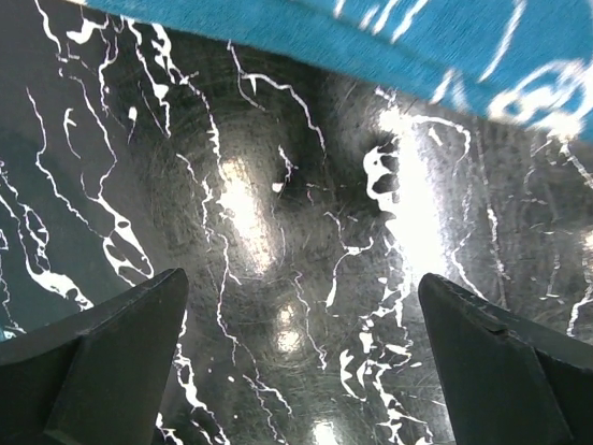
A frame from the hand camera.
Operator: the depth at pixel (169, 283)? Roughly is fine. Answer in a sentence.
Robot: Pixel (169, 283) sits about 131 mm away.
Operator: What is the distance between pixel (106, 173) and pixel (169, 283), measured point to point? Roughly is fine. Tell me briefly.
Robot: About 145 mm.
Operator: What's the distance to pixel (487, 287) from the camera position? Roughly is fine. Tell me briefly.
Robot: Estimated at 243 mm.
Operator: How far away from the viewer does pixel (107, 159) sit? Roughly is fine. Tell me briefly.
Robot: Maybe 246 mm.
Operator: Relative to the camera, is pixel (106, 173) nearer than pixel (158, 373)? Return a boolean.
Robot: false
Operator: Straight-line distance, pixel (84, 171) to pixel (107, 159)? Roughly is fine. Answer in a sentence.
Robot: That's roughly 17 mm.
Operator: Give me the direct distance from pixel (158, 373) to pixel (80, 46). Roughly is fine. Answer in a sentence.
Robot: I get 192 mm.
